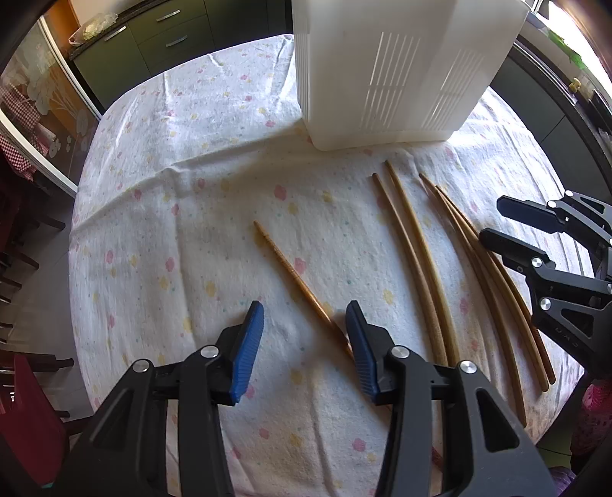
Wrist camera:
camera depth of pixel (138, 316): 125mm
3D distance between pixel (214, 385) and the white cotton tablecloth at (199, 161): 155mm
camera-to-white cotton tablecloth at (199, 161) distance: 158mm
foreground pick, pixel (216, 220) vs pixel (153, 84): pixel (216, 220)
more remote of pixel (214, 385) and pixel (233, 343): pixel (233, 343)
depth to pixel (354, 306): 115mm
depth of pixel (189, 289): 131mm
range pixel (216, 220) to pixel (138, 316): 86mm
